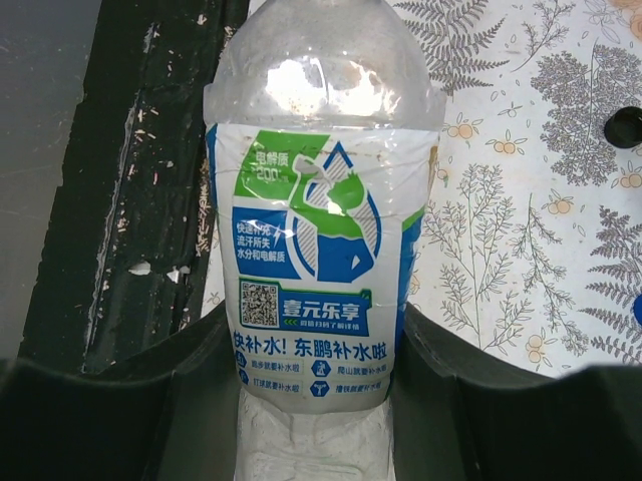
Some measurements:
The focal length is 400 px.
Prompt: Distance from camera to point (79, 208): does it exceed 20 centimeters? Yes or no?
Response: Yes

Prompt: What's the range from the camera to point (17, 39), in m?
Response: 0.377 meters

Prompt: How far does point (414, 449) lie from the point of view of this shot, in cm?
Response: 8.4 centimeters

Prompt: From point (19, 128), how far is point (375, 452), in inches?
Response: 16.2 inches

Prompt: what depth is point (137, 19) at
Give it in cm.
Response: 37.2 centimeters

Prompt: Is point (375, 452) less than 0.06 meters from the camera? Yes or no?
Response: No

